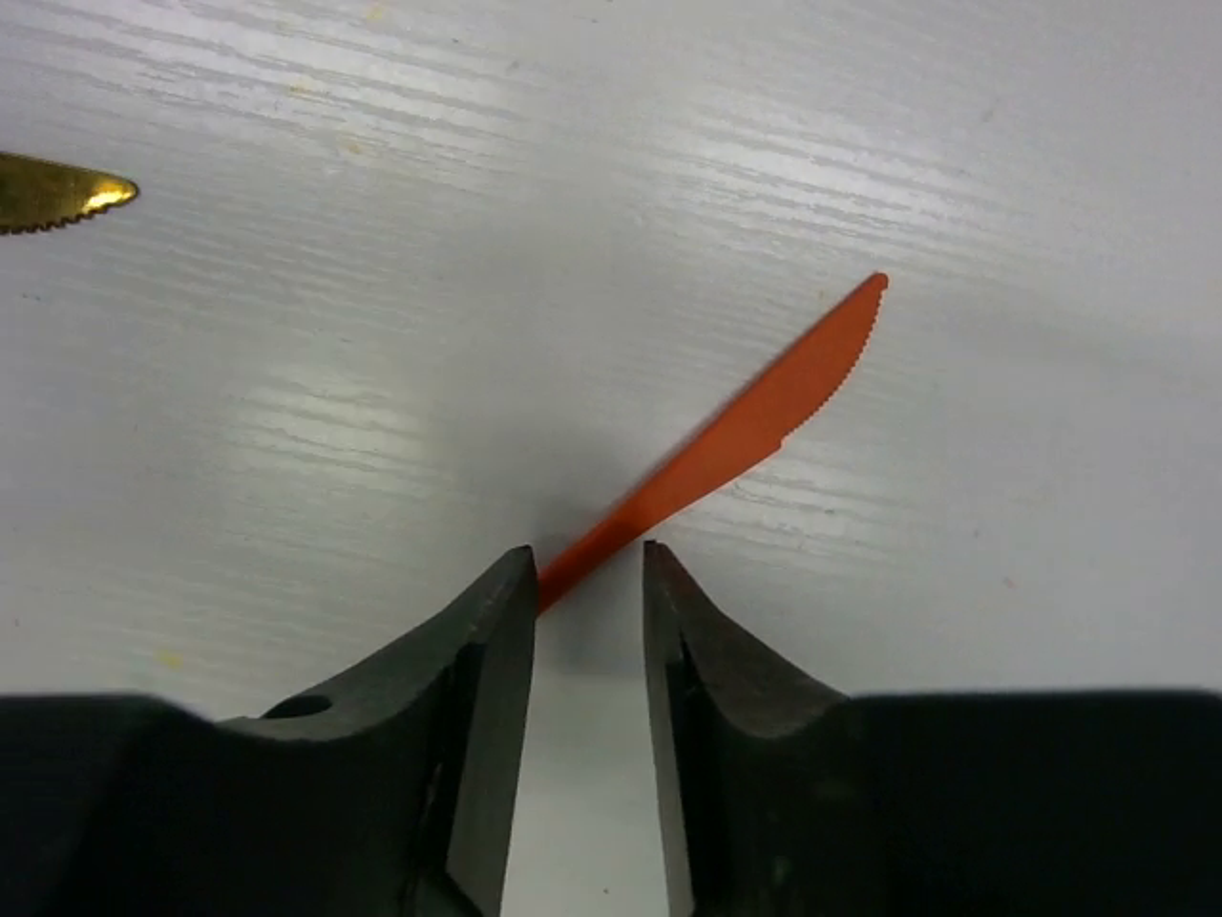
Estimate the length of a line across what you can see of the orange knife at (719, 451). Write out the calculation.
Actual span ≈ 1.2 cm
Edge pixels: (701, 431), (740, 474)
Span in pixels = √((740 - 701)² + (474 - 431)²) = 58 px
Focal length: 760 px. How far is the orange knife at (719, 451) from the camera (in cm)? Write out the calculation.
Depth = focal length · actual span / span in pixels = 760 · 1.2 / 58 = 15.7 cm
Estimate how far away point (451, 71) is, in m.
0.126
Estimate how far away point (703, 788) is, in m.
0.047
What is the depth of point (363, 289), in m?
0.136
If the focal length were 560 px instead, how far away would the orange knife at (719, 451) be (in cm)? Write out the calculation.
Depth = focal length · actual span / span in pixels = 560 · 1.2 / 58 = 11.6 cm
